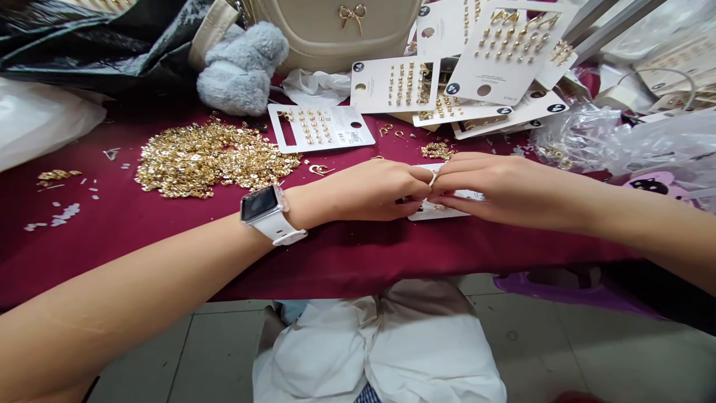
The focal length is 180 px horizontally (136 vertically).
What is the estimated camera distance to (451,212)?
0.19 metres

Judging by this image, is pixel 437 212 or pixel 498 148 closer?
pixel 437 212

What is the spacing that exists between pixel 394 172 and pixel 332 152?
107 millimetres

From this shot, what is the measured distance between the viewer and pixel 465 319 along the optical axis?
26.4 cm

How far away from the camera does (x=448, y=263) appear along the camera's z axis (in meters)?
0.17

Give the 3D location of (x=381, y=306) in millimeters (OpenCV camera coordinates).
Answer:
(31, 229, 289)

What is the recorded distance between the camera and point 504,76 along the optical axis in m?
0.19

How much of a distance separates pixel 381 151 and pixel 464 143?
0.404 ft

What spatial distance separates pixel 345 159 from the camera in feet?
0.67

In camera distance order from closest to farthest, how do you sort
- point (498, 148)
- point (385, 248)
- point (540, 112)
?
point (385, 248) → point (540, 112) → point (498, 148)

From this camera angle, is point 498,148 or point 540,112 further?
point 498,148

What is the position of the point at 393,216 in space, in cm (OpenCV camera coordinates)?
(2.7, 1.7, 15.4)

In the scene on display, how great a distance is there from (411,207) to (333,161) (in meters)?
0.11

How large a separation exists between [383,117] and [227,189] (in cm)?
22.4

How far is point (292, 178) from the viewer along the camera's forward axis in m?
0.18

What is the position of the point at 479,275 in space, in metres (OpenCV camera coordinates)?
(0.607, 0.508, 0.913)

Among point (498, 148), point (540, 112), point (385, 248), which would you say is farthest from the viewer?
point (498, 148)

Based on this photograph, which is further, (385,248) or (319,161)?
(319,161)

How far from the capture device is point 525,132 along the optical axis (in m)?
0.27

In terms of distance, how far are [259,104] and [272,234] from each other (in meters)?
0.19

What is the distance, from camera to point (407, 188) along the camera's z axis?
0.13 m

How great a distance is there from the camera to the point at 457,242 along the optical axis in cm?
18.3

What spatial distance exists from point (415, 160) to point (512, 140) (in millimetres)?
171
